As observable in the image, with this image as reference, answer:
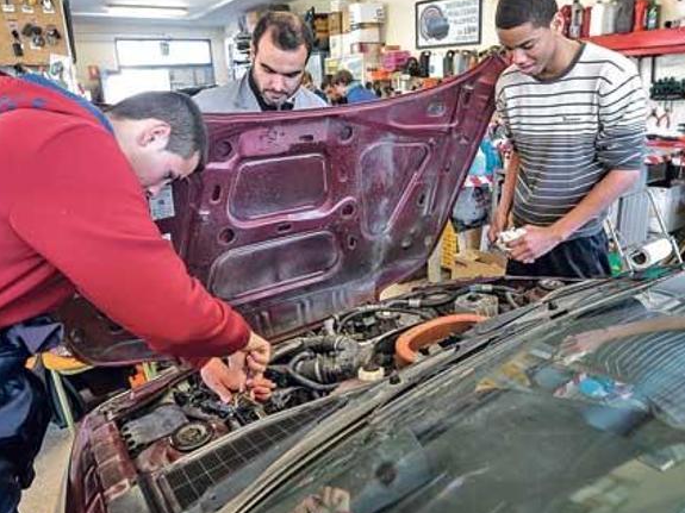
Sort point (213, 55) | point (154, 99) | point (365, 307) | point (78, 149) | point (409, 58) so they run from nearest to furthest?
point (78, 149) → point (154, 99) → point (365, 307) → point (409, 58) → point (213, 55)

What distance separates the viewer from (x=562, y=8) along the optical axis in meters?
4.45

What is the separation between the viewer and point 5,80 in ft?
3.28

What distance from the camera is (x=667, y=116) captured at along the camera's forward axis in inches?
159

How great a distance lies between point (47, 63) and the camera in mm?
3154

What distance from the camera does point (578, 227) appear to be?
1.89 metres

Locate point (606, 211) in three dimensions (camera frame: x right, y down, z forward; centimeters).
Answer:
(101, -17, 204)

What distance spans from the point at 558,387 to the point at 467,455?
7.6 inches

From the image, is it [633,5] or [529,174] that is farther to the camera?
[633,5]

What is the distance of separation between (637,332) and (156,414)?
3.39ft

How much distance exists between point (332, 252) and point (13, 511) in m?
1.16

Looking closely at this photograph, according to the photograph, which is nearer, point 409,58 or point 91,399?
point 91,399

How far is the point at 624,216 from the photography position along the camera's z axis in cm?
342

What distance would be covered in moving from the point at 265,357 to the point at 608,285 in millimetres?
932

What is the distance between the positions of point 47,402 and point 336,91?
5440 mm

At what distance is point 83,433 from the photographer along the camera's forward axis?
3.98 feet

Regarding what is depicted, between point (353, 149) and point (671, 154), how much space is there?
9.95 feet

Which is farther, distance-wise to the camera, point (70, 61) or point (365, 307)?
point (70, 61)

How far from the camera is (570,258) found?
2.12 m

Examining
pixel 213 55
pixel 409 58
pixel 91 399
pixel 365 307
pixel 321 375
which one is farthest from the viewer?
pixel 213 55

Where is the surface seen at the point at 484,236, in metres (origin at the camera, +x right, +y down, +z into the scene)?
(1.09, -0.16, 4.11)

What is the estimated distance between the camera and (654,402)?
2.42 feet

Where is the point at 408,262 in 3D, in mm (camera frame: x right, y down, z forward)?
(262, 23, 2135)
